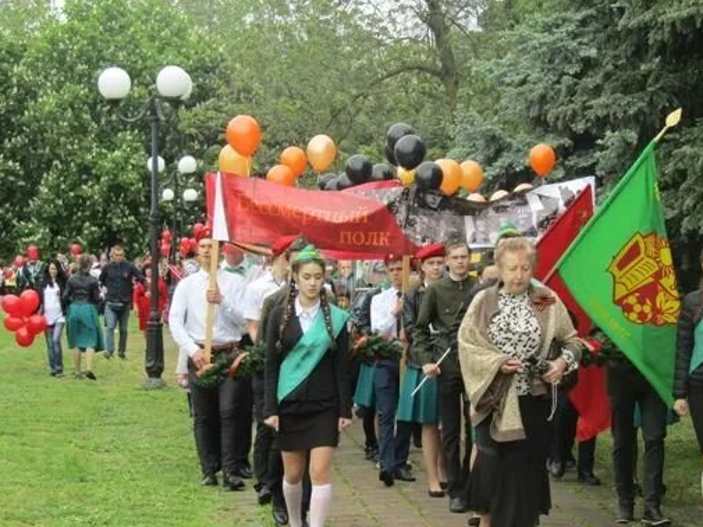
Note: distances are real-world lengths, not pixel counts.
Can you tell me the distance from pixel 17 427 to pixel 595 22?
23.4ft

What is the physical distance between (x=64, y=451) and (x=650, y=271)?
609 centimetres

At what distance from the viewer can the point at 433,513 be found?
34.9ft

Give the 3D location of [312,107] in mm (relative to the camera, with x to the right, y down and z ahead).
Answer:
(-984, -3935, 37886)

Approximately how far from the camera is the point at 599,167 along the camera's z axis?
43.9 feet

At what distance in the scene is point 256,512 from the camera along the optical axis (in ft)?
35.2

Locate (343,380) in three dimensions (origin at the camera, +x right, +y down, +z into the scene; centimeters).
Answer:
(-5, 71, 907)

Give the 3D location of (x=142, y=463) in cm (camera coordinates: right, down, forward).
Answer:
(-182, 174, 1302)

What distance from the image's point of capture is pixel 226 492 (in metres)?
11.7

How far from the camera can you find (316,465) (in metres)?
8.91

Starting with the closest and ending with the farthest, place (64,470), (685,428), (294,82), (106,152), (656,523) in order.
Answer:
(656,523)
(64,470)
(685,428)
(294,82)
(106,152)

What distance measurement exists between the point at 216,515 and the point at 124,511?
65cm

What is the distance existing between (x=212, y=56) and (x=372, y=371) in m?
46.7

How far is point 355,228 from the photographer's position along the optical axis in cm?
1200

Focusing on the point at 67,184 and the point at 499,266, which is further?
the point at 67,184

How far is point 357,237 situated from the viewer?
472 inches

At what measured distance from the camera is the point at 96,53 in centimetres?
5826

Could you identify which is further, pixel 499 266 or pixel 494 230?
pixel 494 230

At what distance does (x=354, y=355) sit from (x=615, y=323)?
6.63 ft

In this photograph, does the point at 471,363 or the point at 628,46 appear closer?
the point at 471,363

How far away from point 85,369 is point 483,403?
15.6 meters

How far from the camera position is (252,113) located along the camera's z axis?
4002 cm

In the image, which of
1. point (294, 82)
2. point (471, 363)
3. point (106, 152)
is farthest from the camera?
point (106, 152)
